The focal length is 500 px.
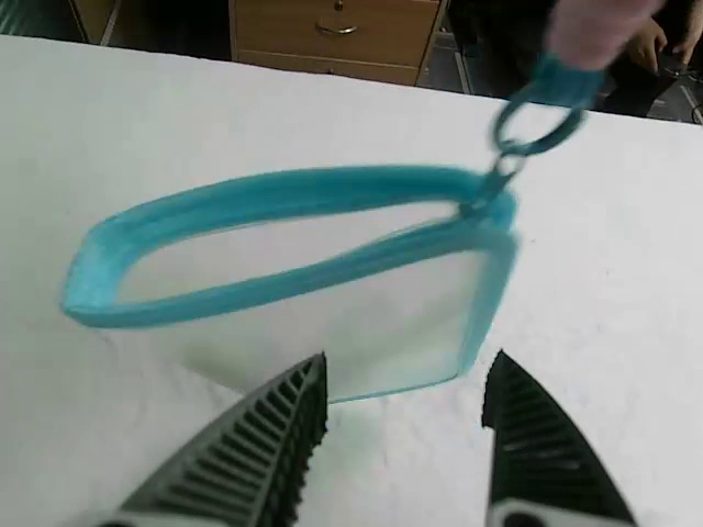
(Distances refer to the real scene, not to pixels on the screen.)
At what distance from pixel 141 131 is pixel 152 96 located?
3.4 centimetres

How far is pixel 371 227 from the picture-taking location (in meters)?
0.385

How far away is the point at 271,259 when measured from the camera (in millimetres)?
359

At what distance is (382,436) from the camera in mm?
319

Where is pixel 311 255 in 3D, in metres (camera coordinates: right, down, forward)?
(-0.021, -0.001, 0.366)

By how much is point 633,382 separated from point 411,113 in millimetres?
273

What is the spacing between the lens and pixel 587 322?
381 mm

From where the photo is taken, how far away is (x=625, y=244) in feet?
1.371

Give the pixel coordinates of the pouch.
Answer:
(374, 317)

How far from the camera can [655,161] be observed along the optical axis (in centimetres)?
46.5

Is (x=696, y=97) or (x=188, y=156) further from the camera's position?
(x=696, y=97)

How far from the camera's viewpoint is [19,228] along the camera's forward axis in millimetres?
335

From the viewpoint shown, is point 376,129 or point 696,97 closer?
point 376,129

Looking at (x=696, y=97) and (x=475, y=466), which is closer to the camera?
(x=475, y=466)

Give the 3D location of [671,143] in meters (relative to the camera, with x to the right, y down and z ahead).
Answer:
(0.318, -0.109, 0.480)

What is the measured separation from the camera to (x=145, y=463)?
0.949ft

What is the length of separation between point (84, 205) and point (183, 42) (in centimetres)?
131.7

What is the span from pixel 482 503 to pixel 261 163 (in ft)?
0.924
